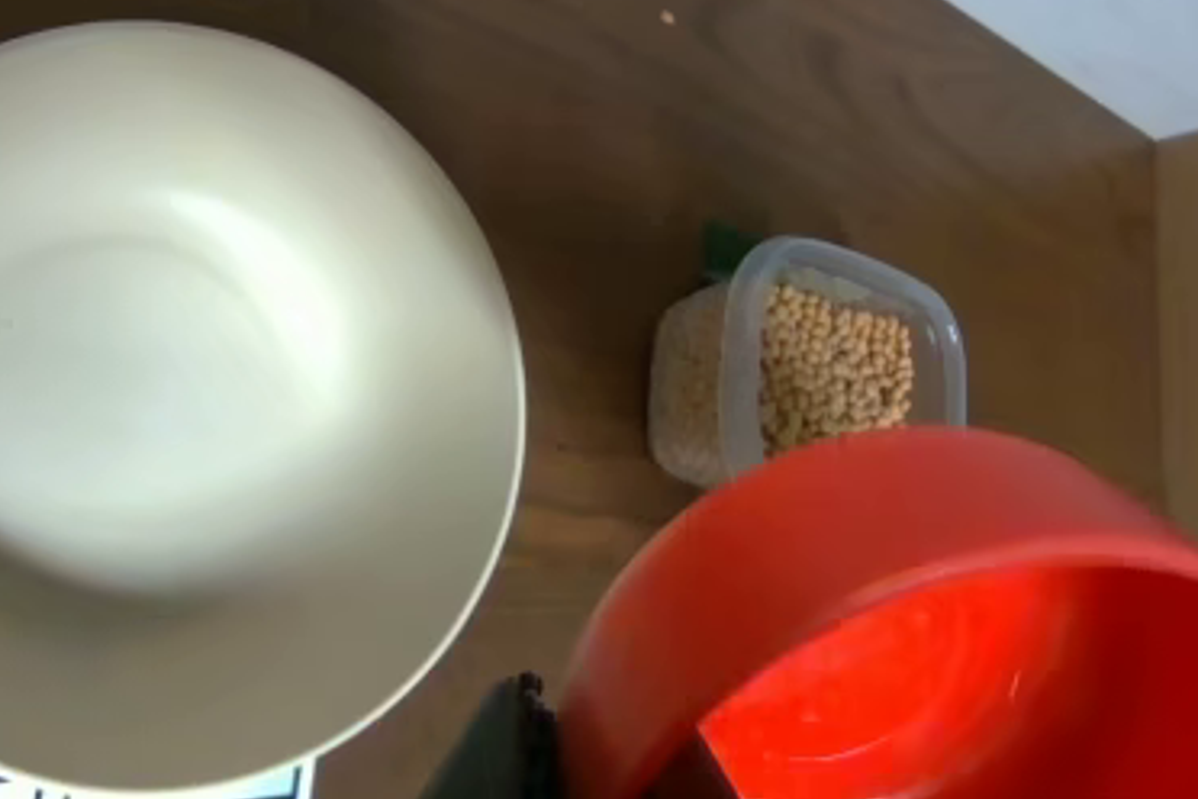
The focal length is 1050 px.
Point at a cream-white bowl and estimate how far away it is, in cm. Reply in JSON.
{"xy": [136, 391], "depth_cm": 28.0}
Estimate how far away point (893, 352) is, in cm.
49.9
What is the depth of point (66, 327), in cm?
26.8
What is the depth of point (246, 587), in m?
0.290
